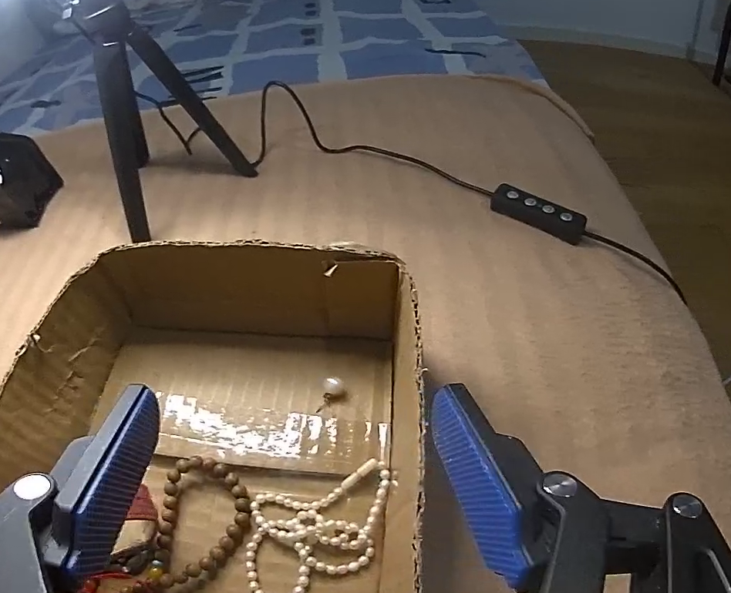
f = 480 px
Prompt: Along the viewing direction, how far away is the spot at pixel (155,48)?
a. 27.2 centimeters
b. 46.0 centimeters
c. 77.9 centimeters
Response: a

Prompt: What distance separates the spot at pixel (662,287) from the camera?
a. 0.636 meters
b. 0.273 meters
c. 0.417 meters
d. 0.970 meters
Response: b

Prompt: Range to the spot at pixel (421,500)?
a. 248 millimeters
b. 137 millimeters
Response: b

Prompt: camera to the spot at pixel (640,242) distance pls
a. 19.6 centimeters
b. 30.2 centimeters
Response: b

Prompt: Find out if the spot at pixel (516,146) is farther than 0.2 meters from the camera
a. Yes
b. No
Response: a

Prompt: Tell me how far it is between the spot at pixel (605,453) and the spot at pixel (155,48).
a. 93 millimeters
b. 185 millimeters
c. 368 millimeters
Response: c

